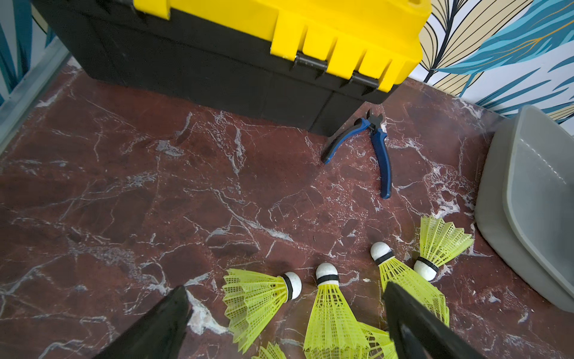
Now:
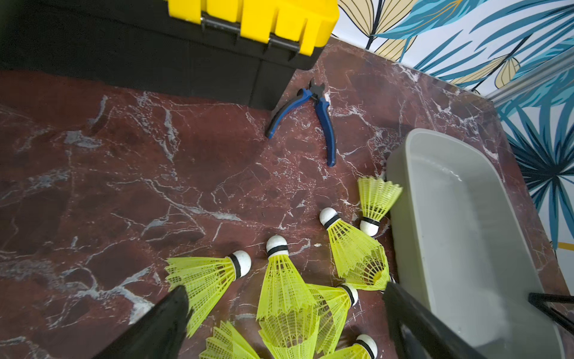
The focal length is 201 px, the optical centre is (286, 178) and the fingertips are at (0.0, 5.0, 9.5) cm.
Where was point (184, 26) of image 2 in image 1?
[277, 61]
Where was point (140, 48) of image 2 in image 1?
[231, 76]
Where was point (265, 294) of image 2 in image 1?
[316, 324]
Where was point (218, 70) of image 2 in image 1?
[291, 98]
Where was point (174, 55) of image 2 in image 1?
[257, 83]
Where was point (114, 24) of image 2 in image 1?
[217, 57]
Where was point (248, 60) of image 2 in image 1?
[321, 91]
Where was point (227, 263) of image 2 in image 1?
[281, 283]
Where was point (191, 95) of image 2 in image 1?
[260, 117]
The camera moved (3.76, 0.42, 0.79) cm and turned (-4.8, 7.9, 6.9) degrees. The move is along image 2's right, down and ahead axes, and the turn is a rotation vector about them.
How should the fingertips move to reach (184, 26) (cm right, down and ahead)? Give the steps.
Match in image 1: (277, 61)
Lens distortion: small
Without the rotation = (277, 61) rotated by (4.8, -7.9, -6.9) degrees = (231, 38)
Disparity in x = 231 - 184 = 47 px
Pixels from centre = 231 - 286 = -55 px
Depth = (focal length · move right - pixels from centre · move ahead) / disparity = (201 · 3.76 - (-55) · 0.79) / 47 = (755.76 - (-43.45)) / 47 = 799.21 / 47 = 17.0 cm
Right of the camera ≈ -8.6 cm
Down from the camera ≈ -12.1 cm
Offset = (right, down, depth) - fingertips = (-8.6, -12.1, 17.0) - (0.0, 5.0, 9.5) = (-8.6, -17.1, 7.5) cm
Is that point where the fingertips would close? no
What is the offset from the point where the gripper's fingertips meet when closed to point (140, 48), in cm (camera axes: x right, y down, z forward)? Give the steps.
Match in image 1: (231, 76)
Lens distortion: small
Without the rotation = (231, 76) rotated by (4.8, -7.9, -6.9) degrees = (182, 57)
Disparity in x = 182 - 140 = 42 px
Pixels from centre = 182 - 286 = -104 px
Depth = (focal length · move right - pixels from centre · move ahead) / disparity = (201 · 3.76 - (-104) · 0.79) / 42 = (755.76 - (-82.16)) / 42 = 837.92 / 42 = 20.0 cm
Right of the camera ≈ -14.5 cm
Down from the camera ≈ -12.1 cm
Offset = (right, down, depth) - fingertips = (-14.5, -12.1, 20.0) - (0.0, 5.0, 9.5) = (-14.5, -17.1, 10.5) cm
Is that point where the fingertips would close? no
